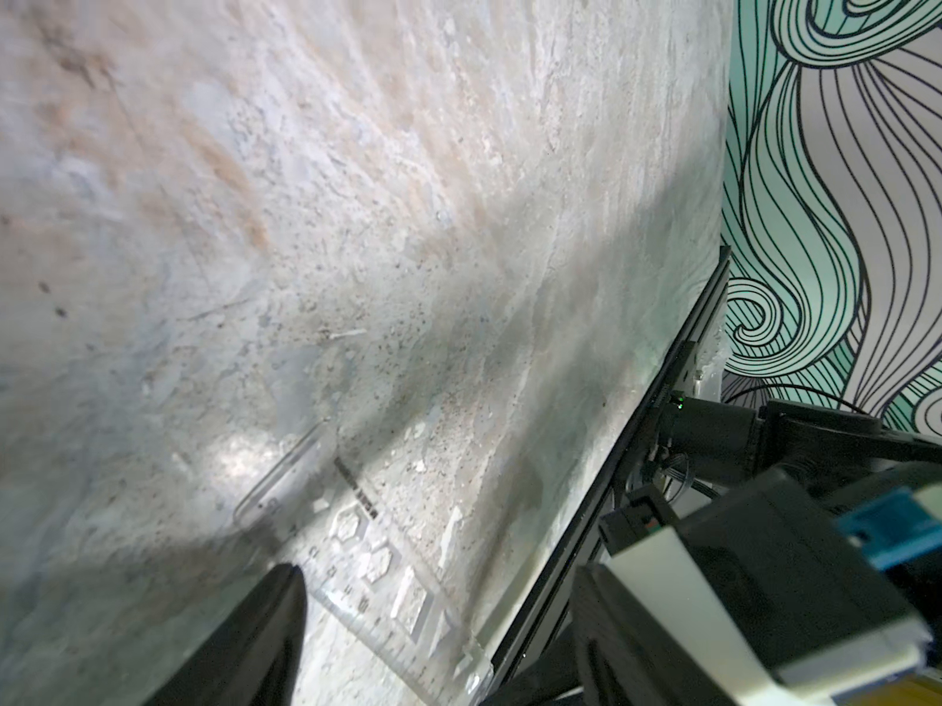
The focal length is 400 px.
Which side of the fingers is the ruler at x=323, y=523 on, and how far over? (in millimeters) Laterally, the ruler at x=323, y=523 lies away from the gripper tips by 33 mm to the left.
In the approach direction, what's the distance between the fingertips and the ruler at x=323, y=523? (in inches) Ignoring sideways offset, the ruler at x=323, y=523 is ahead of the fingertips along the gripper's pointing direction by 0.7 in.
